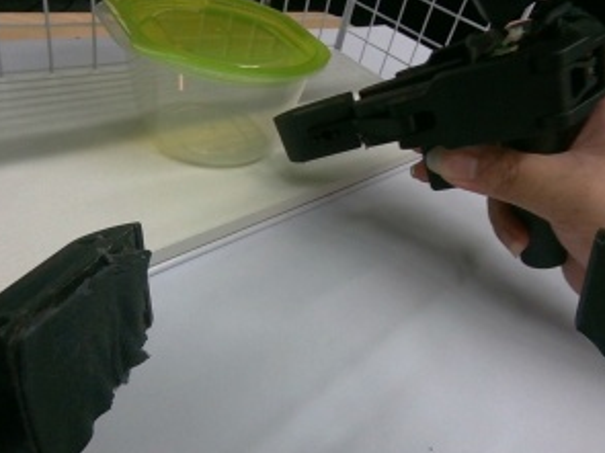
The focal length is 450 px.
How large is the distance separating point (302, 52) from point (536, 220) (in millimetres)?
144

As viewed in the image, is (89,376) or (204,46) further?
(204,46)

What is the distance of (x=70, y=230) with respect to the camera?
0.607ft

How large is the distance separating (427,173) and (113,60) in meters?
0.220

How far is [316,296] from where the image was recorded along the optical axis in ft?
0.688

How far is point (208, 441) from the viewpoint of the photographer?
0.150 m

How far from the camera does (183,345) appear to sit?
174 mm

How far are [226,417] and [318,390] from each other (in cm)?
3.7

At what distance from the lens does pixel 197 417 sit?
15.5 cm

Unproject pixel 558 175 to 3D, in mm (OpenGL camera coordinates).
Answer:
(100, 20, -169)

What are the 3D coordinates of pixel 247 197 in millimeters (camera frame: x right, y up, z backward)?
(-28, 15, -230)

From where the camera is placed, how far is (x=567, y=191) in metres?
0.168

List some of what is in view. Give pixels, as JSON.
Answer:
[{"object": "rack wires", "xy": [13, 44]}]

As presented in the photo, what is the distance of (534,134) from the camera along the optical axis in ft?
0.525

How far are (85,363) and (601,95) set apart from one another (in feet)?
0.593

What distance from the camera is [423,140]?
179mm

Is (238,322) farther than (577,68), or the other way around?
(238,322)

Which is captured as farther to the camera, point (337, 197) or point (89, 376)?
point (337, 197)
